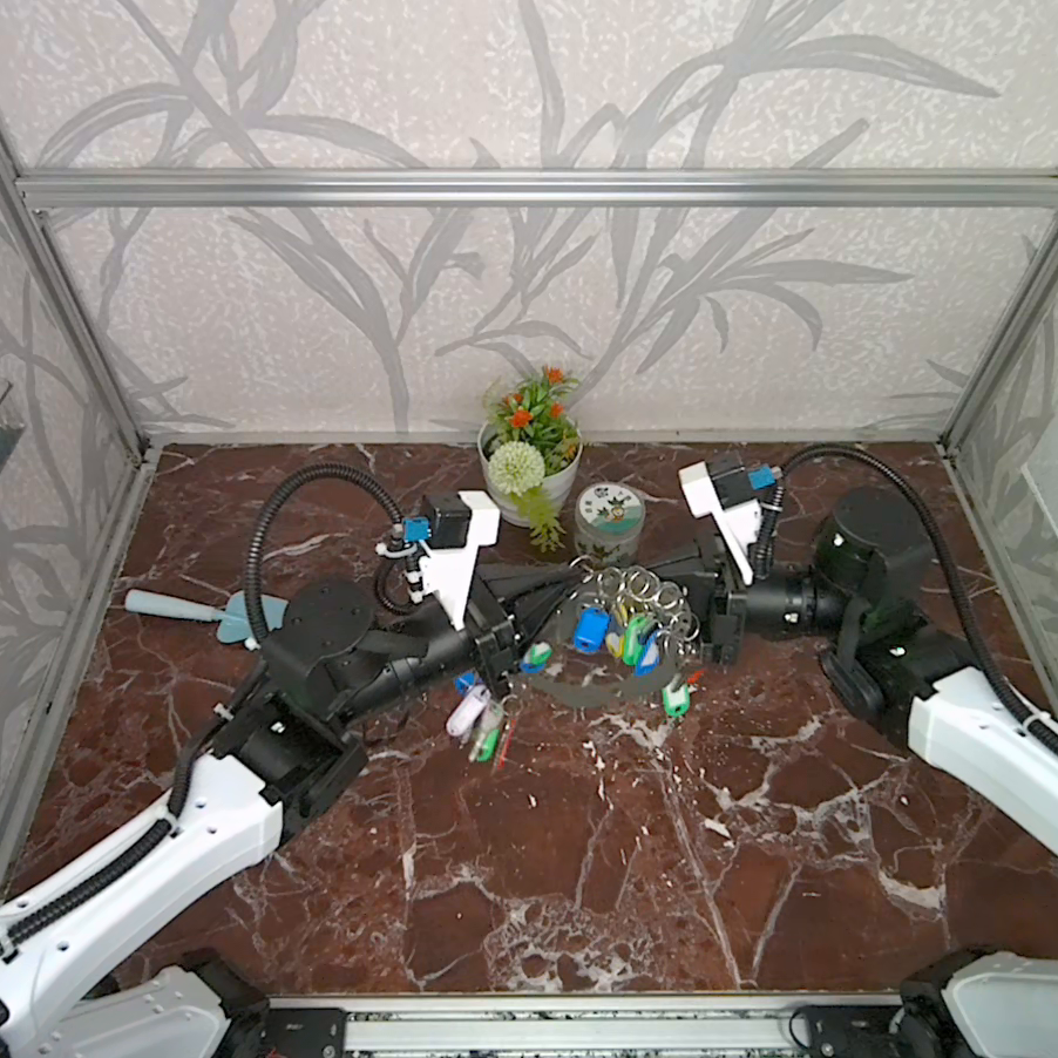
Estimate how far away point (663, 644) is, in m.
0.656
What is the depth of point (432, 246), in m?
1.055
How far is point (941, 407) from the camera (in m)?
1.250
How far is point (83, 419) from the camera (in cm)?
116.2
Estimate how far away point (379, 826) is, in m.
0.889
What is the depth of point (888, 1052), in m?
0.745
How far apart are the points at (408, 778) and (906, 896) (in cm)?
50.8
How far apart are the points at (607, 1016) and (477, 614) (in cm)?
44.0
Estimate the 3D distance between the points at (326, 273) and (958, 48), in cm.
73.7
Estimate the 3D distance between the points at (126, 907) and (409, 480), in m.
0.788
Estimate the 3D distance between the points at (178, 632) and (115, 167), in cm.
53.8
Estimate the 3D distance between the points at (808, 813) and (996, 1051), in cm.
29.0
